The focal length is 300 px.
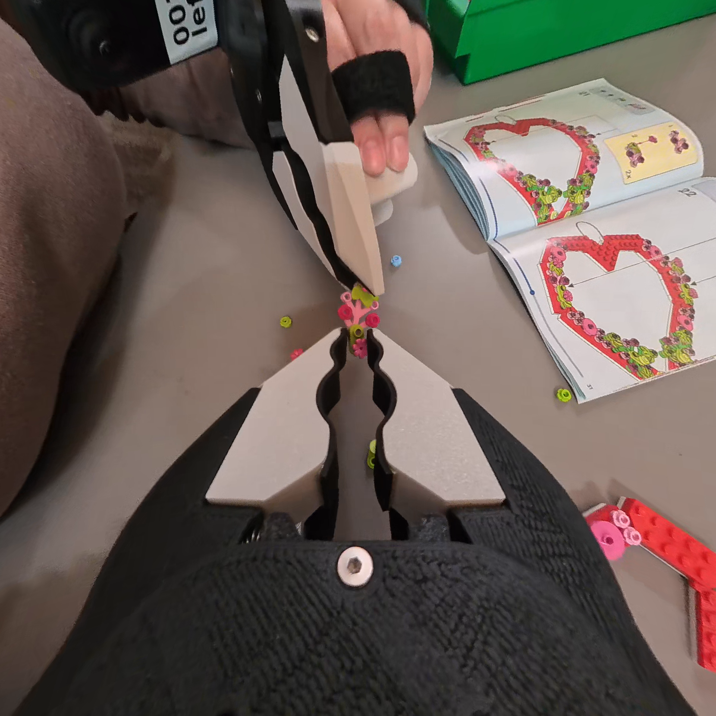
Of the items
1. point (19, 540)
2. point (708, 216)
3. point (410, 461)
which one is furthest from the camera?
point (708, 216)

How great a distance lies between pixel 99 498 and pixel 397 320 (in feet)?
0.693

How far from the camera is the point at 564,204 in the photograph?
214 mm

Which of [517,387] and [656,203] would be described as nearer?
[517,387]

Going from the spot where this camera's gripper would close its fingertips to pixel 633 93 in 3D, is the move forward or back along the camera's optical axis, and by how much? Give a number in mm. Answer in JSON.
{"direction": "forward", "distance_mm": 105}

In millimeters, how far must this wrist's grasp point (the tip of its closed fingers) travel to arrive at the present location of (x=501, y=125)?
225

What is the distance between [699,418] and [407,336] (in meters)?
0.171

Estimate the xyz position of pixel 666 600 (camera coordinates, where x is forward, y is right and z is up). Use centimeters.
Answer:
(14.5, 14.9, -11.7)

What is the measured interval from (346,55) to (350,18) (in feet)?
0.042

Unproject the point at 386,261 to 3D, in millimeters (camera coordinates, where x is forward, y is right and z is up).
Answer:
(220, 21, 71)

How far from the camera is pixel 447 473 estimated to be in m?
0.070

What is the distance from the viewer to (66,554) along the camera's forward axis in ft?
0.552

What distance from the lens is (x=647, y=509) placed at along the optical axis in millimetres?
147

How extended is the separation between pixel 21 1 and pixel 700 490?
0.361 metres

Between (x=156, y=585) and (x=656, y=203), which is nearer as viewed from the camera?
(x=156, y=585)

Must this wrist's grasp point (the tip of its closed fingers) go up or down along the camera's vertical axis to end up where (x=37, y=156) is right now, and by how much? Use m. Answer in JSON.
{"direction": "up", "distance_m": 0.090}

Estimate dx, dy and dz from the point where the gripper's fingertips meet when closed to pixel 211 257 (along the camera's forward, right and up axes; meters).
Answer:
(0.077, -0.112, 0.063)

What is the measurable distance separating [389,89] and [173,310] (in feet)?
0.621

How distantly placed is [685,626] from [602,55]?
43.5cm

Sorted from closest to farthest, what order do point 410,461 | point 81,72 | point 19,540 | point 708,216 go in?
point 410,461
point 81,72
point 19,540
point 708,216

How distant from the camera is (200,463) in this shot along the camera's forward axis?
0.237ft

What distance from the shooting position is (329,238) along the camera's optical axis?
6.35 inches

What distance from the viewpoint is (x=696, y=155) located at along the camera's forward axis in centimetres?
21.9

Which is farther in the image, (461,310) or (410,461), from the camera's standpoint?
(461,310)

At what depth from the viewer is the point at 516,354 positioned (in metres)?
0.191

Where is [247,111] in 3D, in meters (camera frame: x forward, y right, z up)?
(0.170, -0.063, 0.139)

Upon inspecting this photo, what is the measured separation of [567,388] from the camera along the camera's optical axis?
18.2 centimetres
